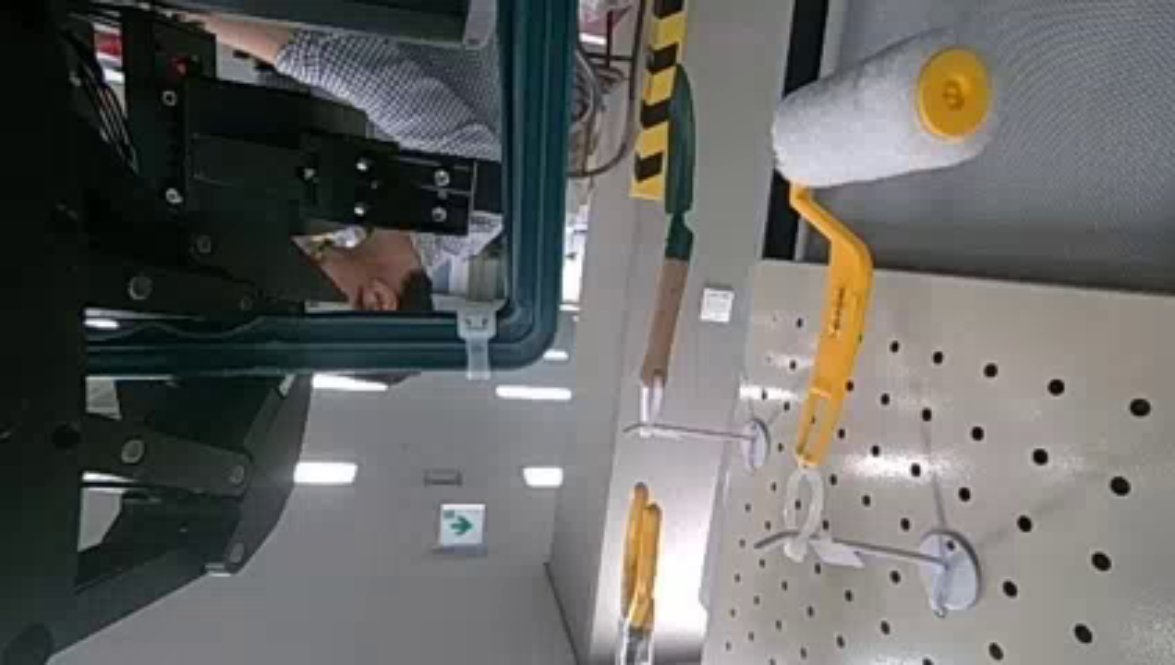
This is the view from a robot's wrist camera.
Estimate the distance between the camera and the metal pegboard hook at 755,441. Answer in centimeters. roughly 44.3 cm
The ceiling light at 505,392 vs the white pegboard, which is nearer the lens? the white pegboard
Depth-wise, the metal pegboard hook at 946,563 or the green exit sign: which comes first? the metal pegboard hook
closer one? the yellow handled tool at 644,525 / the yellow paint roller the yellow paint roller
